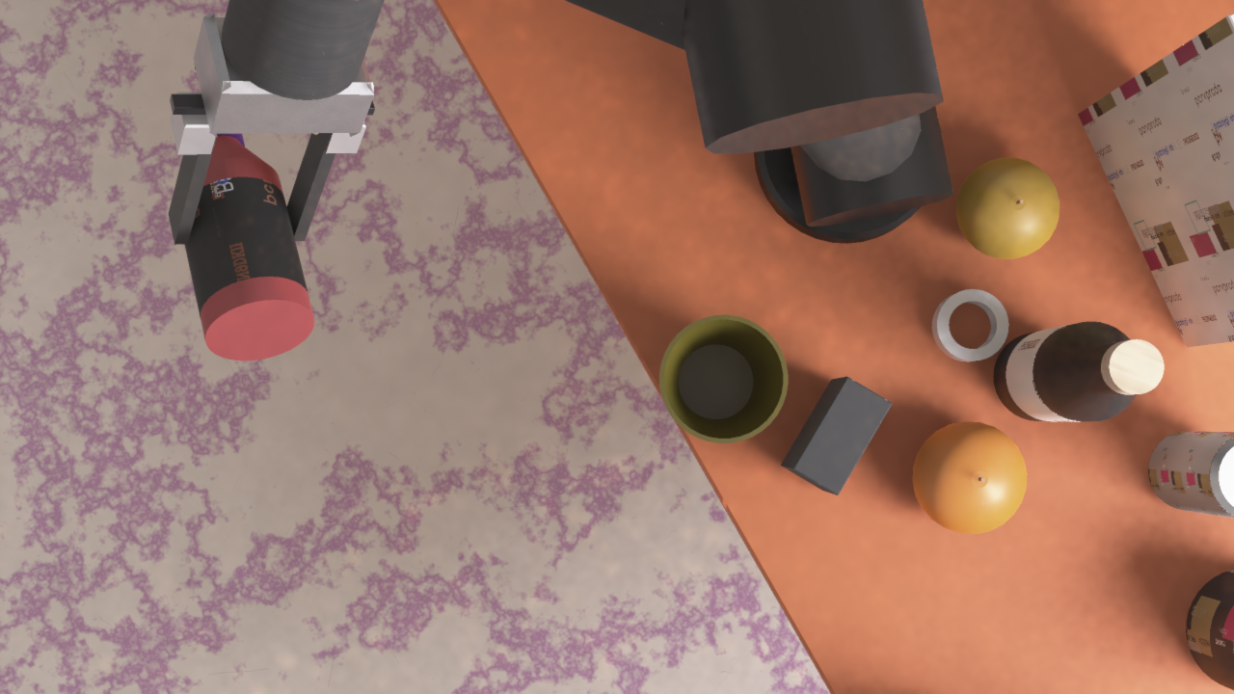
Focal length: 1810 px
[request] Tell me the actual length of the box at [836, 434]. Answer in centimetres. Round it.
[reply] 7 centimeters
[request] Depth reading at the roll of tape? Answer in centimetres. Round it.
[reply] 121 centimeters
[request] Teleop here, how wide is the roll of tape so I can set the jaws? Answer in centimetres. Round it.
[reply] 5 centimeters
